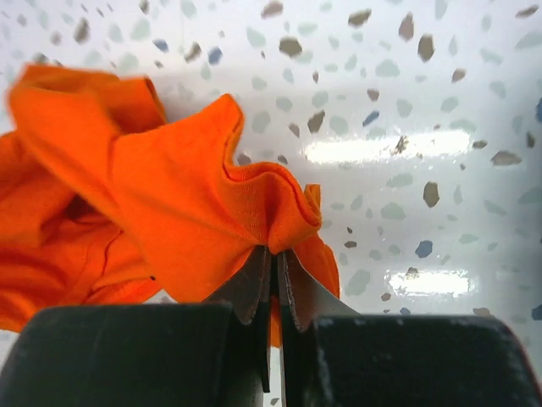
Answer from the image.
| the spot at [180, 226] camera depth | 6 inches |
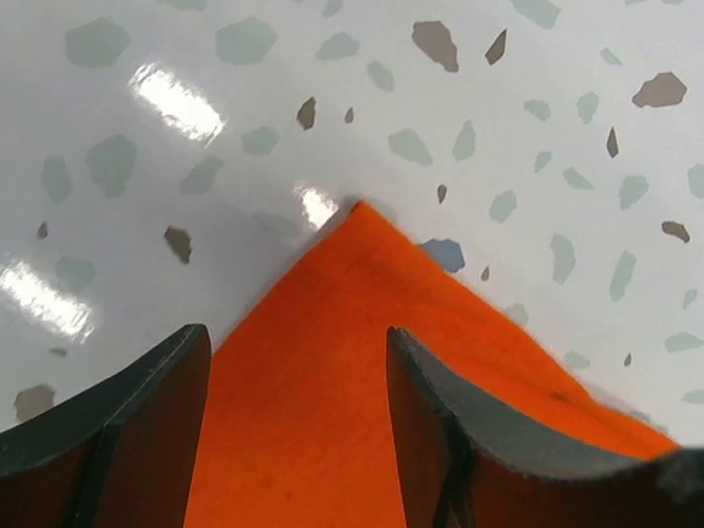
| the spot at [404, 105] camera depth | 7 inches |
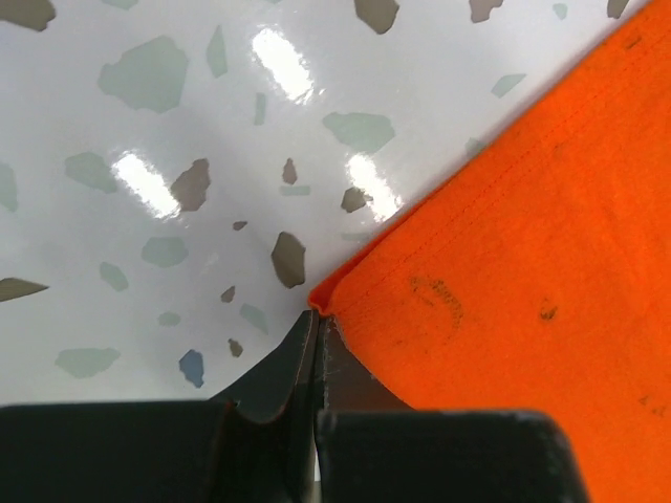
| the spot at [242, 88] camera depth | 5 inches |
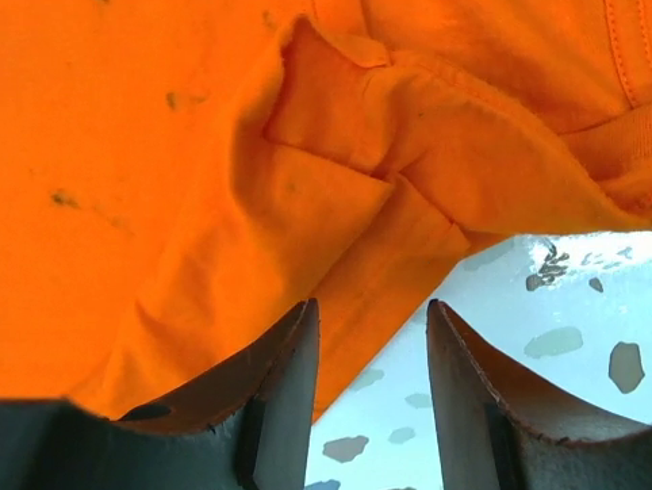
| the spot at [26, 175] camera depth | 9 inches |
